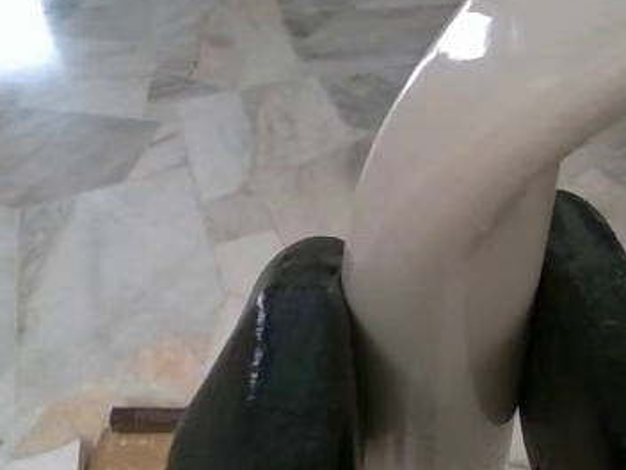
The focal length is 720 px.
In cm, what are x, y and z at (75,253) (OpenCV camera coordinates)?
(-37.5, 3.0, 116.3)

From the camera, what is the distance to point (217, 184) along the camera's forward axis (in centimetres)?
126.0

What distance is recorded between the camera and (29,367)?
999 mm

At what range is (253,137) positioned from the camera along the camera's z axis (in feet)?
4.44

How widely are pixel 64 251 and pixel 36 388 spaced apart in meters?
0.27

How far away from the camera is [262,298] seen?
7.7 centimetres

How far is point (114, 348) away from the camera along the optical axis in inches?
39.75

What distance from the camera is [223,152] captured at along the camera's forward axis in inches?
52.35

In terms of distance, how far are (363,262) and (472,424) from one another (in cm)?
2.6

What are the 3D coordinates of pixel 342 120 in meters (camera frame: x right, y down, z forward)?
(0.057, -0.216, 1.372)

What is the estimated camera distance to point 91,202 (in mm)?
1261

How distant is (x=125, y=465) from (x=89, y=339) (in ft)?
0.77

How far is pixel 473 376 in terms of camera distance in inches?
2.93

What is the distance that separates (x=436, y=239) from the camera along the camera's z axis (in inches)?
2.51

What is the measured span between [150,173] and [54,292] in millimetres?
299

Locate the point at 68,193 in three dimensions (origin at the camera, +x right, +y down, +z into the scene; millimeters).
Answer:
(-424, -72, 1286)

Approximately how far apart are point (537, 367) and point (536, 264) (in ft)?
0.04
